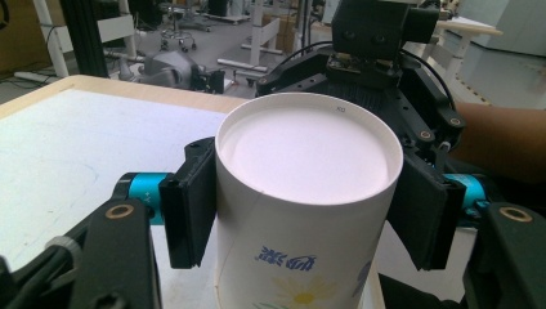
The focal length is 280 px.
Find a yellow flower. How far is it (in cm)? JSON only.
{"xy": [300, 296], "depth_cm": 8.6}
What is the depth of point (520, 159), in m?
0.275
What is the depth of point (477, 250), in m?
0.068
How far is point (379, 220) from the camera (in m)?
0.082
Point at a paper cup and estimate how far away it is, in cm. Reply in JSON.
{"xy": [309, 151], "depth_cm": 8.9}
